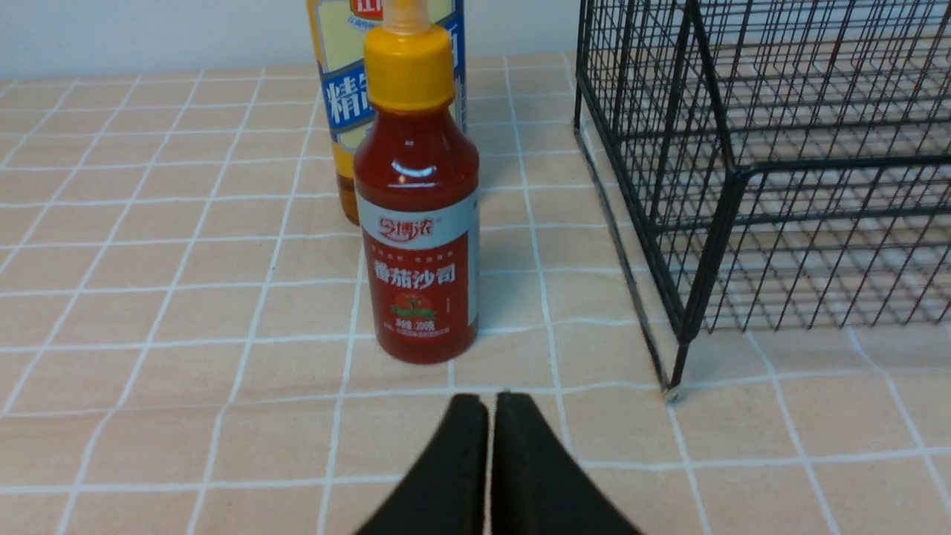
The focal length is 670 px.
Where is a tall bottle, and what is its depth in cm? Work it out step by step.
Position in the image: (417, 157)
Endpoints: (355, 181), (478, 181)
Apparent size = 478 - 355 = 123 px
Real size ≈ 4.7 cm
Depth = focal length × real size / apparent size = 670 × 4.7 / 123 = 25.6 cm
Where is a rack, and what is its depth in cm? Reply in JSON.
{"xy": [767, 102], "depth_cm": 48.6}
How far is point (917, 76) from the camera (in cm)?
51.9
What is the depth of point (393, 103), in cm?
23.4
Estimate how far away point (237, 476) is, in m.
0.268
